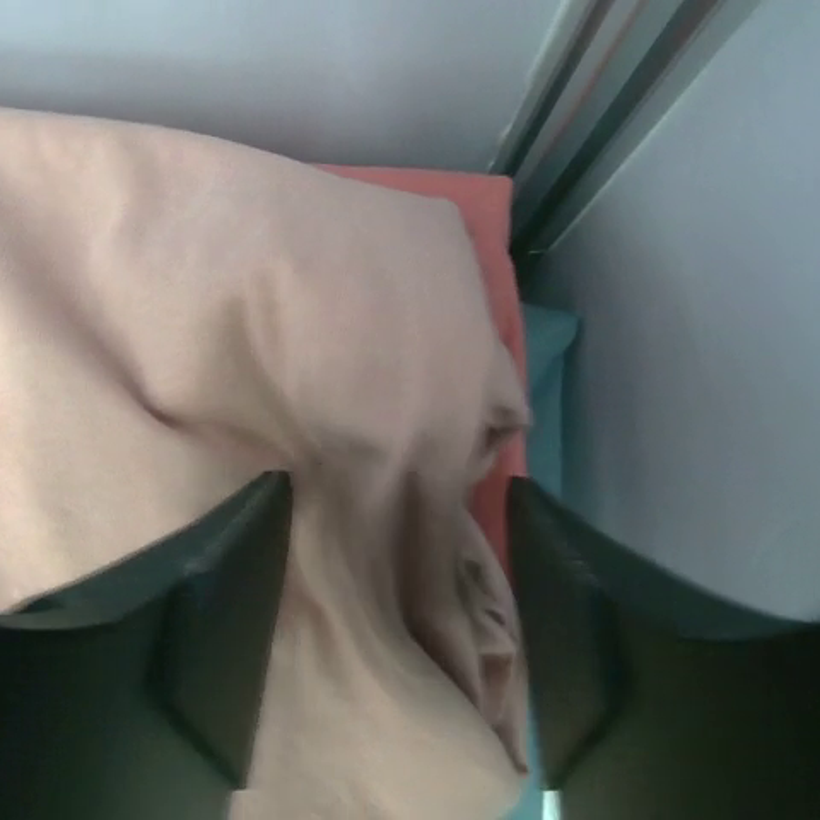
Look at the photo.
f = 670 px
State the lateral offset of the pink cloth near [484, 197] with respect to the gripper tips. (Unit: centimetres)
2.5 cm to the right

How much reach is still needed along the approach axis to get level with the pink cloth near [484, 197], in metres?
0.089 m

